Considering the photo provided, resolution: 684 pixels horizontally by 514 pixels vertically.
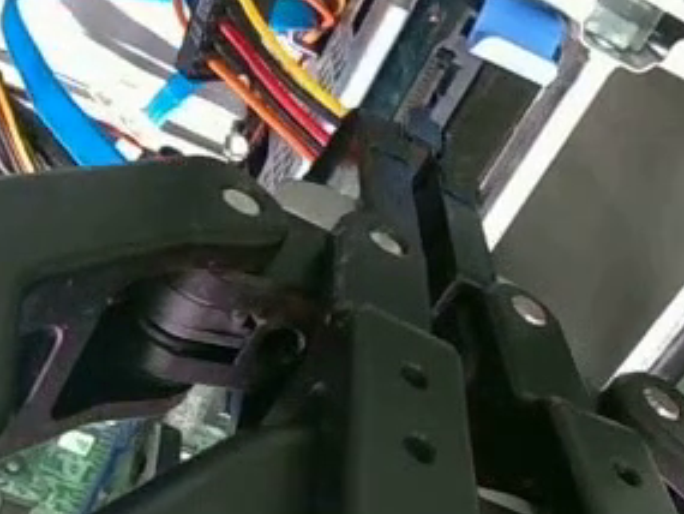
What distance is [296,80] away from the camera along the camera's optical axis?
160 millimetres

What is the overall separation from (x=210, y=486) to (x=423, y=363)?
0.087 ft

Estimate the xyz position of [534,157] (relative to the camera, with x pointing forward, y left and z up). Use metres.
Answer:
(0.194, -0.039, 0.020)

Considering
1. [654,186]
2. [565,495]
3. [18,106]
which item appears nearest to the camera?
[565,495]

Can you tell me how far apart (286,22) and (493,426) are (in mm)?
145

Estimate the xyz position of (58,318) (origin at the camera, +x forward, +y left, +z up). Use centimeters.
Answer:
(9.0, 2.7, -0.6)

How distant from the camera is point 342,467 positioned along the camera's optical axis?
0.252 ft

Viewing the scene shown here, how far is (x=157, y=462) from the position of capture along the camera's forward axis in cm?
35.3

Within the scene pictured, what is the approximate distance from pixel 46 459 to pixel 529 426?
1.139ft

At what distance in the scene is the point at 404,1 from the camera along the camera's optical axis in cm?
18.5

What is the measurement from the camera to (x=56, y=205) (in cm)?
9.2

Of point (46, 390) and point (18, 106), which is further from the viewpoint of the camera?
point (18, 106)

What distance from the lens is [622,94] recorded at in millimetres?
298

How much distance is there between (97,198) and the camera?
0.318ft

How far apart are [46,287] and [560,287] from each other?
0.22 metres

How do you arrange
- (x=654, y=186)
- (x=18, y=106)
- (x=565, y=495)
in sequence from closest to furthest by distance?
(x=565, y=495) → (x=654, y=186) → (x=18, y=106)

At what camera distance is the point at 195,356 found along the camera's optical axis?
111mm

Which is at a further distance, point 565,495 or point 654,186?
point 654,186

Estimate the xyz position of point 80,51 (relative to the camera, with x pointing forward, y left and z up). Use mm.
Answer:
(338, 93, 73)

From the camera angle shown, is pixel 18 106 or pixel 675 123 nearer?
pixel 675 123

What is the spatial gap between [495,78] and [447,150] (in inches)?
1.32

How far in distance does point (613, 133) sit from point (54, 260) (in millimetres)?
238

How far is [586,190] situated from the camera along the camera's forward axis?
0.30m
